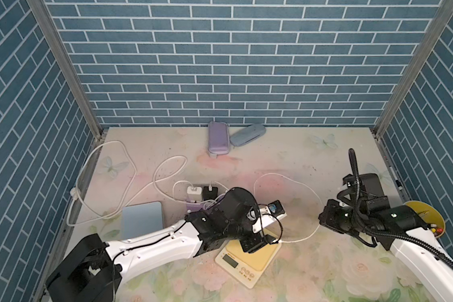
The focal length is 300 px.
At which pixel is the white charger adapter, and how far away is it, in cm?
(195, 193), 94.0 cm
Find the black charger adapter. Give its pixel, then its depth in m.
(208, 195), 0.950 m
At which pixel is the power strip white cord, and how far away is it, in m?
(128, 198), 1.017 m
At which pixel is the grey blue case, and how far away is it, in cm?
(252, 132), 119.8 cm
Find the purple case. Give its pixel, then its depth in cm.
(218, 138), 117.6 cm
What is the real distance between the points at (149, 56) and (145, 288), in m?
0.738
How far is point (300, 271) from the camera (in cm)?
87.0
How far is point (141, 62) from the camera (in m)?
1.024
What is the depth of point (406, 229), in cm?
52.9
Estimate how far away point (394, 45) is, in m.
0.983
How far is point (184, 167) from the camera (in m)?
1.107
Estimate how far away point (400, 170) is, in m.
1.146
